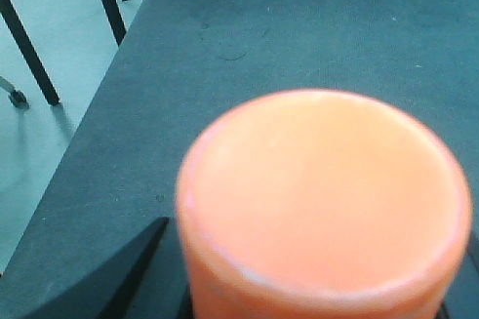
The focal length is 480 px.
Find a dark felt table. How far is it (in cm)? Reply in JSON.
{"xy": [390, 43], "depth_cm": 67.4}
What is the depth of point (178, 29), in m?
0.72
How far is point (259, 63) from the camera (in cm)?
65.2
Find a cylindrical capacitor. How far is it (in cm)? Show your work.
Location: (322, 190)
Opposite edges: (179, 226), (470, 226)
Apparent size = 470 − 179 = 291 px
Actual size ≈ 4.6 cm
Distance = focal length × actual size ÷ apparent size = 480 × 4.6 ÷ 291 = 7.6 cm
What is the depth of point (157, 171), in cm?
52.8
